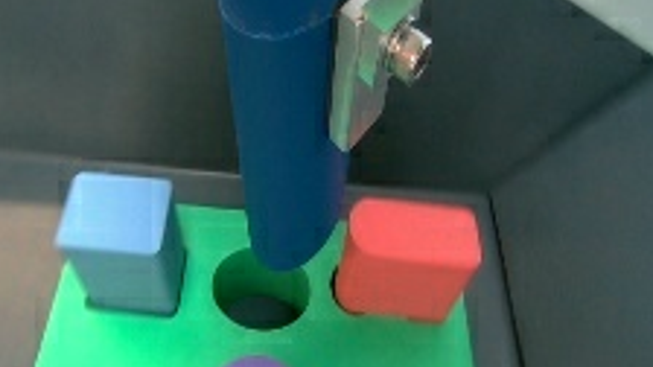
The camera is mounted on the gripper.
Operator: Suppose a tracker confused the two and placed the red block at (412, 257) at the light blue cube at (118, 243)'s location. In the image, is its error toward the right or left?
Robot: left
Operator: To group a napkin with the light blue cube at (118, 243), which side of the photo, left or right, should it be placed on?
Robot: left
